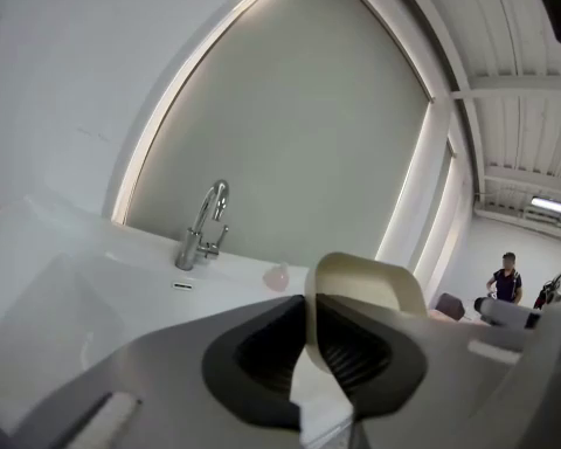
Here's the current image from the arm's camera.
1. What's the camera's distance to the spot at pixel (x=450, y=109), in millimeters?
985mm
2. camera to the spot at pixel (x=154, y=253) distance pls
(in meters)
0.392m
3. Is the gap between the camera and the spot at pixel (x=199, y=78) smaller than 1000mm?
Yep
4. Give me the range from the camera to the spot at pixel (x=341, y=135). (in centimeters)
79.1cm
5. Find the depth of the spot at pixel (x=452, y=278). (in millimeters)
2275mm
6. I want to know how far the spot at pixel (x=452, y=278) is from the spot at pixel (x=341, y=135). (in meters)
3.492m
